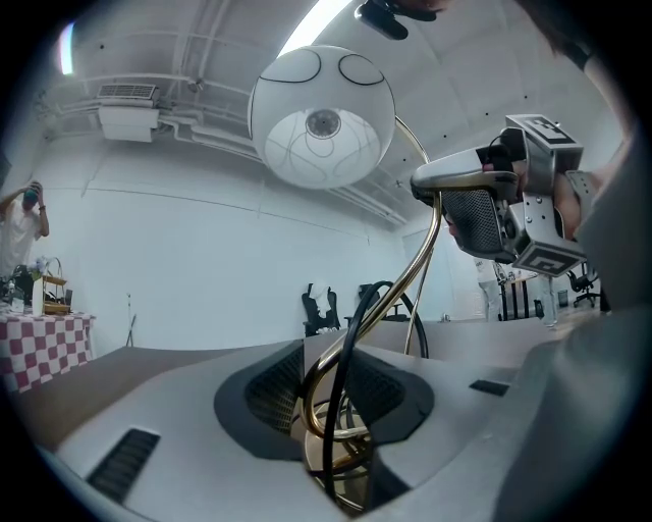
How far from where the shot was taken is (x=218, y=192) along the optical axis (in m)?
1.644

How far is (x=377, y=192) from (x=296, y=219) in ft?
7.951

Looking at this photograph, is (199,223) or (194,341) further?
(199,223)

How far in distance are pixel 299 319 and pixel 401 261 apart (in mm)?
3265

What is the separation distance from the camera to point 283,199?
7.344 feet

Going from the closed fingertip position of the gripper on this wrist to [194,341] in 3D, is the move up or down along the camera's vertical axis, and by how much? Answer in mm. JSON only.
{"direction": "down", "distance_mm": 788}

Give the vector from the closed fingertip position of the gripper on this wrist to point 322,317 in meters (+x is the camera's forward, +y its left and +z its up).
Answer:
(1.847, 0.053, -0.702)

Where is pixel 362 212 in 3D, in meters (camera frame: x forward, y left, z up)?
(3.491, -0.858, 1.137)

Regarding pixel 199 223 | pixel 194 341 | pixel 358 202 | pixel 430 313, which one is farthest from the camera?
pixel 430 313

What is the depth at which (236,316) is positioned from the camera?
153.9cm

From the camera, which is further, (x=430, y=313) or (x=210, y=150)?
(x=430, y=313)

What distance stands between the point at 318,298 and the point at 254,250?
105.9cm

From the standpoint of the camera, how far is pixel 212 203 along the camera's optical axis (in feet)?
5.182

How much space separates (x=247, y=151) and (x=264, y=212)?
830 mm

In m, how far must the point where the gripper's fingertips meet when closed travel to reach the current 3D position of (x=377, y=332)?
0.630

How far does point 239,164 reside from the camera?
74.05 inches

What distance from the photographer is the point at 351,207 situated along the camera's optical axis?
329.1 centimetres

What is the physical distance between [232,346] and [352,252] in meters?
2.436

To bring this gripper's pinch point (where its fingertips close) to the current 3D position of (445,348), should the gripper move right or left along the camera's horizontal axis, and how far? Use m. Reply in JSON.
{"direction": "right", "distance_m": 0.360}

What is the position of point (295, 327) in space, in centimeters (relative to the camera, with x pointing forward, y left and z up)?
(193.0, 39.8, -89.7)

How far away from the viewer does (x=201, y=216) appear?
1477 millimetres

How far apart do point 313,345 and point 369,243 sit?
10.145ft

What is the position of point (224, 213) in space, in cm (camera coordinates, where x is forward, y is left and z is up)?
(165.9, 125.2, 58.2)

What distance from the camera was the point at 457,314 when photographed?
270.6cm

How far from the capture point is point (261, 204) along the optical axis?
6.539ft

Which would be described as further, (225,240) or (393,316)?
(393,316)

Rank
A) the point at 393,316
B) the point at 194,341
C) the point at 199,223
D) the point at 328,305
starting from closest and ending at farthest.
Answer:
the point at 194,341 < the point at 199,223 < the point at 328,305 < the point at 393,316
